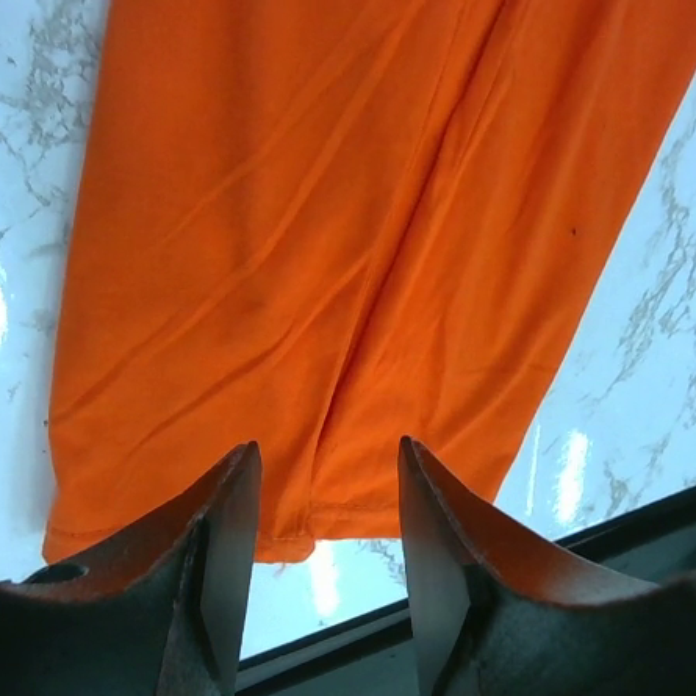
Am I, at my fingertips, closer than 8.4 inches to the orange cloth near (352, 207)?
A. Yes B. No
A.

